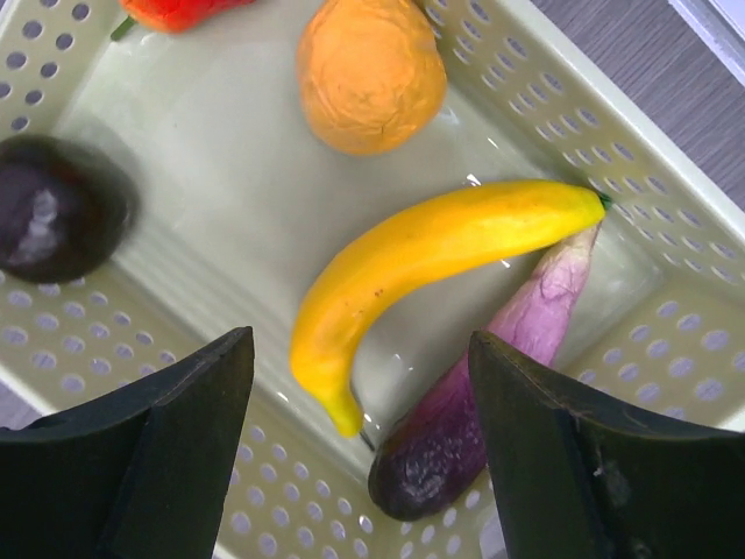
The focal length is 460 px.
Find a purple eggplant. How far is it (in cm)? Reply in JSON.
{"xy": [438, 440], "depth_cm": 19.8}
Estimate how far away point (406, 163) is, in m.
0.210
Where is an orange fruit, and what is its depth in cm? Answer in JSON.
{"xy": [370, 72], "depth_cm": 14.8}
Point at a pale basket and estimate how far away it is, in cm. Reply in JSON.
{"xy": [699, 233], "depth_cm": 14.0}
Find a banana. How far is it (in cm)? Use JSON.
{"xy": [431, 250], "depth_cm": 18.0}
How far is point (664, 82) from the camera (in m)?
0.188
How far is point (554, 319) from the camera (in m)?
0.187
